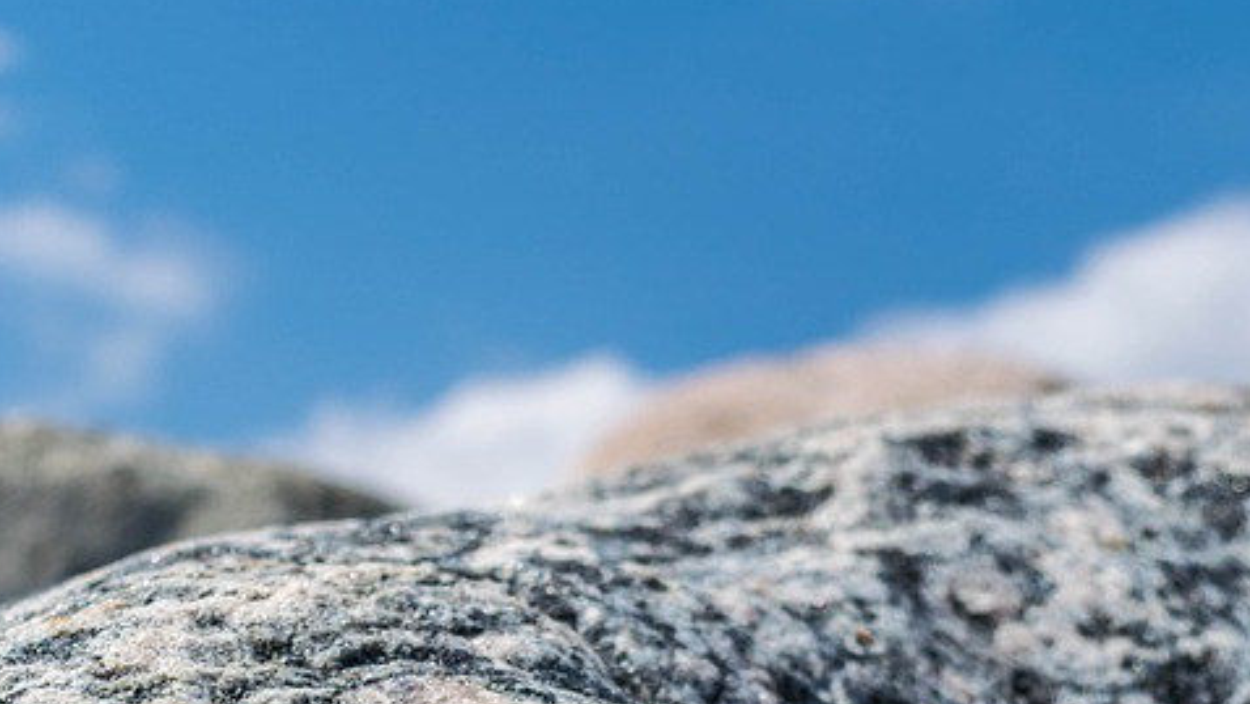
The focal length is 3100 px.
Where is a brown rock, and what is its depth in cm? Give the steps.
Location: (804, 399)
Opposite edges: (581, 456), (1065, 380)
Apparent span = sqrt((1065 - 581)^2 + (456 - 380)^2) = 490 px
Real span: about 39.6 cm
Depth = focal length * real span / apparent span = 3100 * 39.6 / 490 = 250.5 cm
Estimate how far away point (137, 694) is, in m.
0.922
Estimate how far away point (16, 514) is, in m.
2.278
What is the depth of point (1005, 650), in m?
1.006
